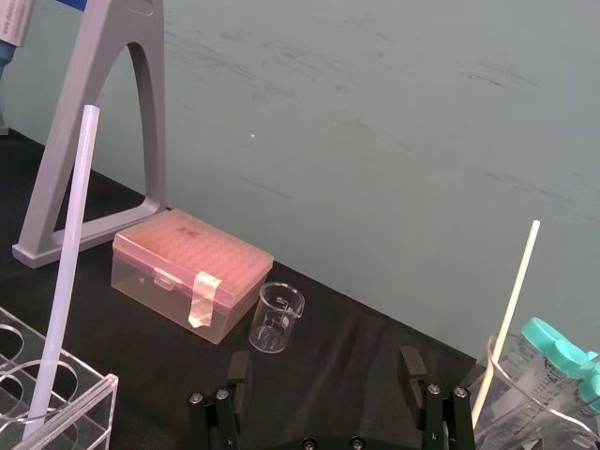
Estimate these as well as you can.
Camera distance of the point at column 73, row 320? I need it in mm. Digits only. 279
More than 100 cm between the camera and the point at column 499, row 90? No.
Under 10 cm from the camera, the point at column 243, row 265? No.
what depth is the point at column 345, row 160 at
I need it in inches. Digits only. 26.1
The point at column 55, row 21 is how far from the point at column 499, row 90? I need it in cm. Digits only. 84.7
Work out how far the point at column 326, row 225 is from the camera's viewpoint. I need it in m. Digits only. 0.716
